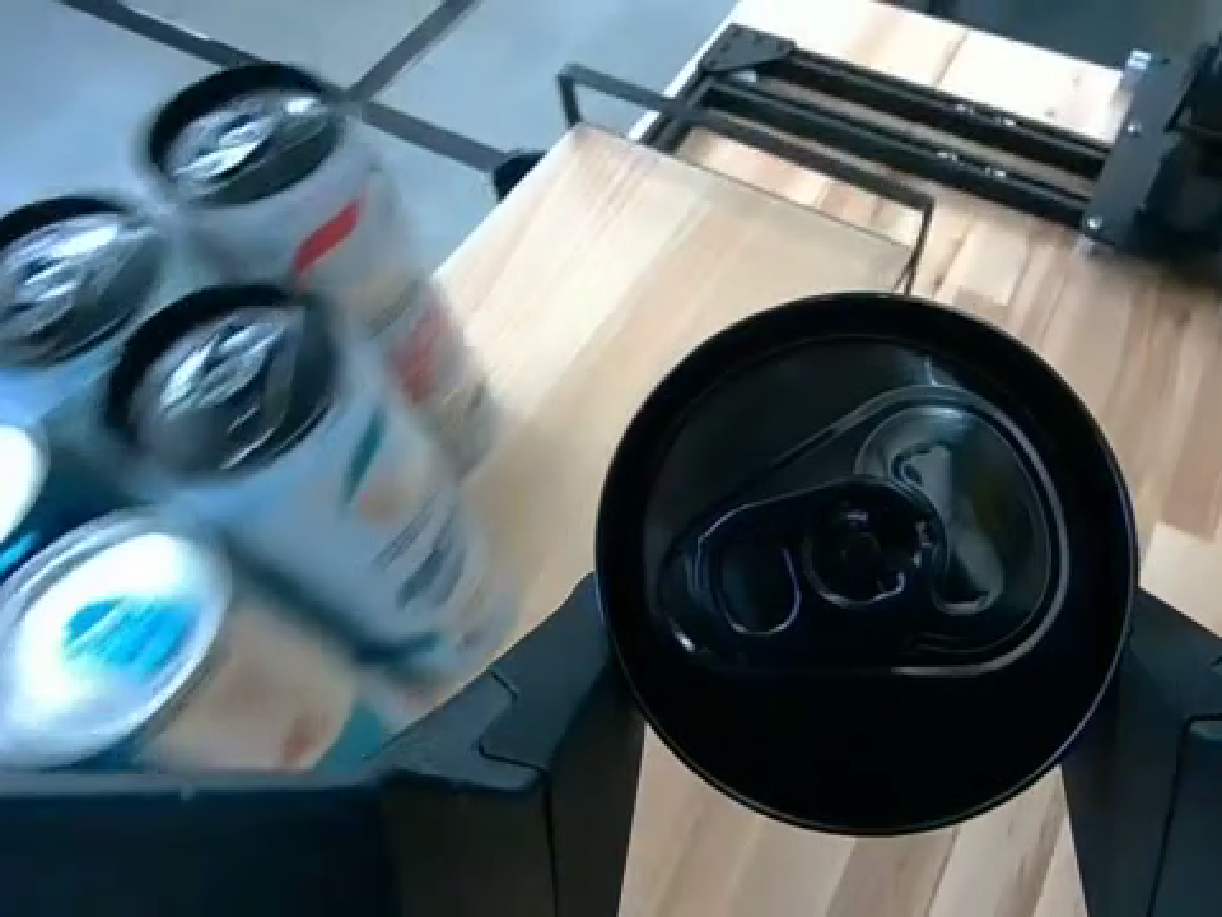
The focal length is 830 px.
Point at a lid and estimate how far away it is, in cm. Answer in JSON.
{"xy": [92, 635], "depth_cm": 17.4}
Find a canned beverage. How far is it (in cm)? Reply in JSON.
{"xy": [260, 161], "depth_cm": 21.6}
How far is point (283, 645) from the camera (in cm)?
19.8
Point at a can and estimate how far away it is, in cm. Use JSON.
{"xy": [255, 408], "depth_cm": 17.8}
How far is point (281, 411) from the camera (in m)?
0.178
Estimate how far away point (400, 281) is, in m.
0.256
